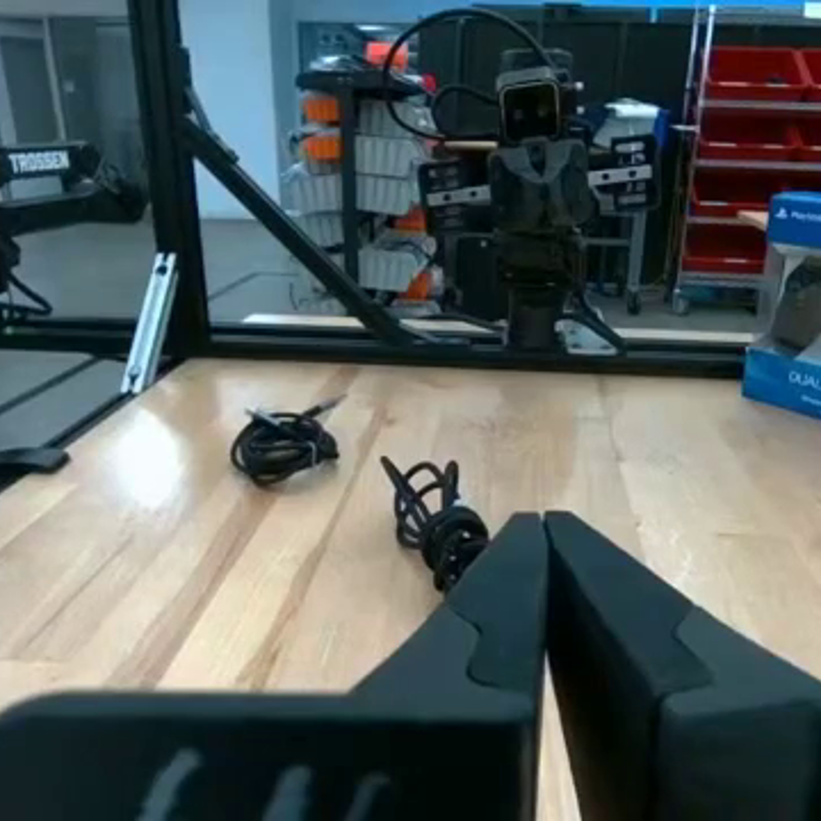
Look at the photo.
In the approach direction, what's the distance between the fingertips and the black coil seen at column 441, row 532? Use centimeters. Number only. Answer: 24.3
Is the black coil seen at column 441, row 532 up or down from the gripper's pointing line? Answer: down
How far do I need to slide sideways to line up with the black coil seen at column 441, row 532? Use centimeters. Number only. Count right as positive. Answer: -2.2
